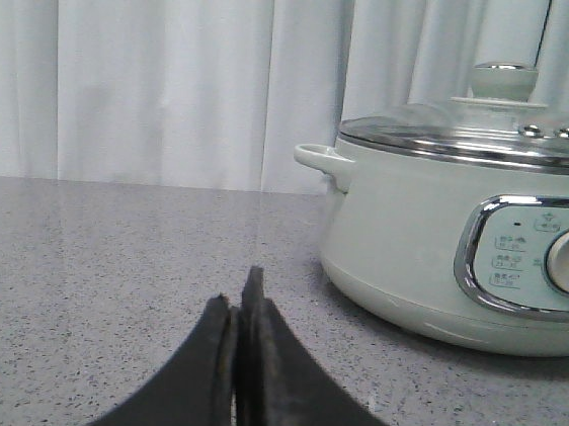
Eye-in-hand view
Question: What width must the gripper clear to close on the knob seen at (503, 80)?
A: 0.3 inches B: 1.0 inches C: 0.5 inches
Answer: B

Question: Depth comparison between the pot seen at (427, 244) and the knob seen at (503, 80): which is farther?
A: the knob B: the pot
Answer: A

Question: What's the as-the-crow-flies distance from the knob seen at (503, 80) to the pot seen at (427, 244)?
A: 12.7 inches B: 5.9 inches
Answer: B

